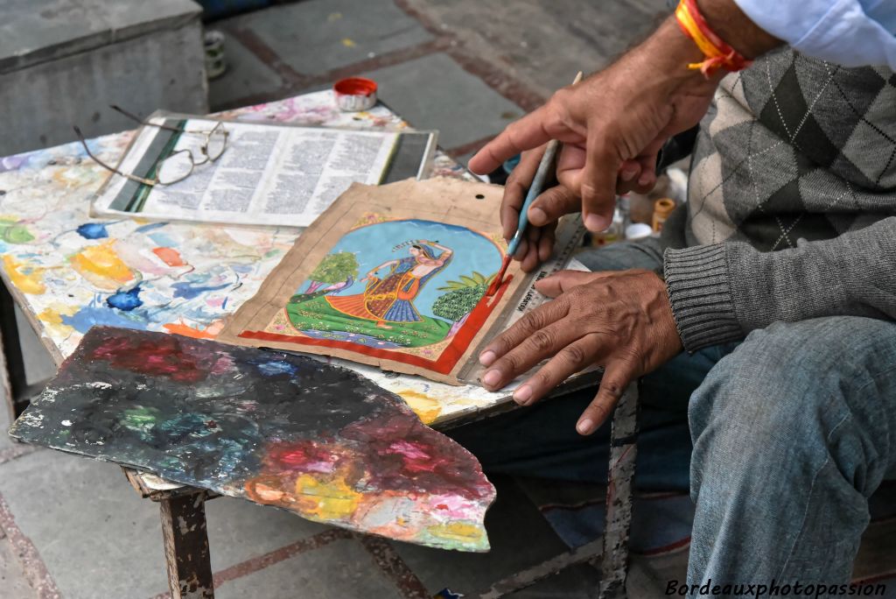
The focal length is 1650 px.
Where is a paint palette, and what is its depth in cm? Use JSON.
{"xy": [264, 435], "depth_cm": 122.5}
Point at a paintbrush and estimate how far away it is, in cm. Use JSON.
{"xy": [527, 203], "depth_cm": 137.5}
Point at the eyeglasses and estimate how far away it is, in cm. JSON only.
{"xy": [176, 158], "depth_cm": 154.4}
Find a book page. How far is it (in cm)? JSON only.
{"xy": [248, 172], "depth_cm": 153.0}
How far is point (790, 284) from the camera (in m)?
1.29
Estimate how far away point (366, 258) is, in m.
1.40
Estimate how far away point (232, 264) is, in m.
1.41
